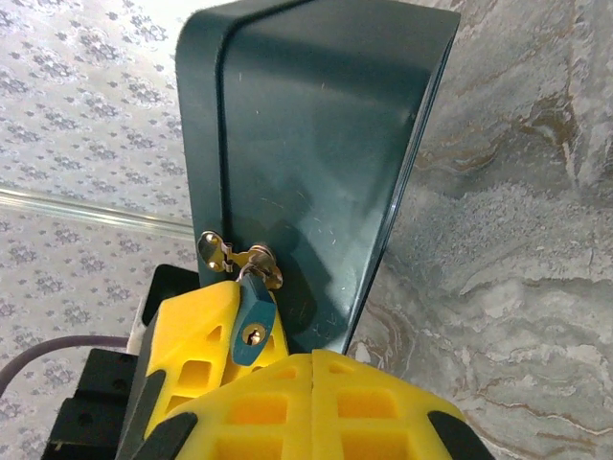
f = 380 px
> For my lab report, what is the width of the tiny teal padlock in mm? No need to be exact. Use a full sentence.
Side to side, the width of the tiny teal padlock is about 13 mm.
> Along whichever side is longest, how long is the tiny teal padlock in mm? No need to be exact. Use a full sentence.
At full length, the tiny teal padlock measures close to 32 mm.
